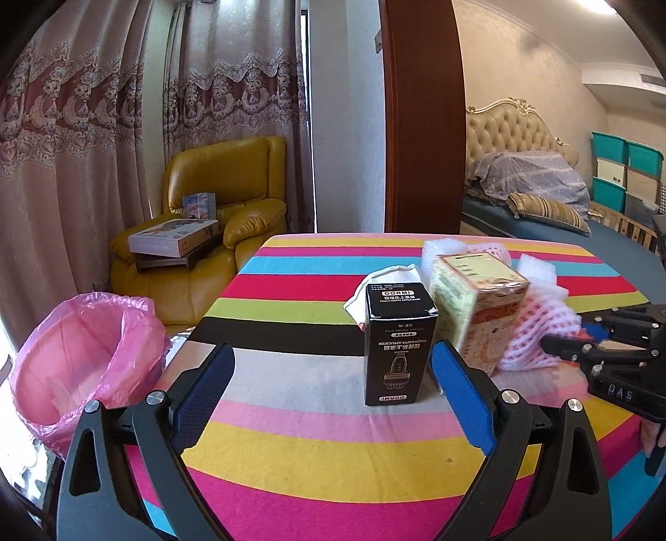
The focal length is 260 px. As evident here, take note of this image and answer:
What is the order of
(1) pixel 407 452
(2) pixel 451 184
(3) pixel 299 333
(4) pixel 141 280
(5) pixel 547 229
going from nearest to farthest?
(1) pixel 407 452
(3) pixel 299 333
(2) pixel 451 184
(4) pixel 141 280
(5) pixel 547 229

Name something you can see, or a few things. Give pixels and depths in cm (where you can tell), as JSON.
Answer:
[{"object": "pink bag", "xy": [83, 358]}, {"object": "black DORMI box", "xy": [395, 345], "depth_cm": 14.1}, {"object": "striped table", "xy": [291, 449], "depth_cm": 14.2}]

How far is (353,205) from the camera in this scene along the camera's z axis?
1.576 m

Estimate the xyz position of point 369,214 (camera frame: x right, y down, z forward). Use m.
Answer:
(0.153, -0.270, 1.111)

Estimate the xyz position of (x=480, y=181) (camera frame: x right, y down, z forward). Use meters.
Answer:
(1.008, -0.650, 1.499)

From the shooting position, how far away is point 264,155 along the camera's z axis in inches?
54.15

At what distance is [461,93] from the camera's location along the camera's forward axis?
2.003 ft

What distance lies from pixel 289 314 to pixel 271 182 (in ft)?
4.350

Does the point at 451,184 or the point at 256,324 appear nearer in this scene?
the point at 256,324

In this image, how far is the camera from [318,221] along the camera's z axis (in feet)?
5.394

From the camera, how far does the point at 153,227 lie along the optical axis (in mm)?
985

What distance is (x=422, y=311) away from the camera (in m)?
0.136

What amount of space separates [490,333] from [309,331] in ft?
0.558

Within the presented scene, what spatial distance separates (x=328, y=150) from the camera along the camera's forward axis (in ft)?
4.717

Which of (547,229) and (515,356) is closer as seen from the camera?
(515,356)

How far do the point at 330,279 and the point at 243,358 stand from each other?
167 mm

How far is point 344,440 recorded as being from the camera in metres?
0.148

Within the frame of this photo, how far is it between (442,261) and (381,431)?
12.4 cm
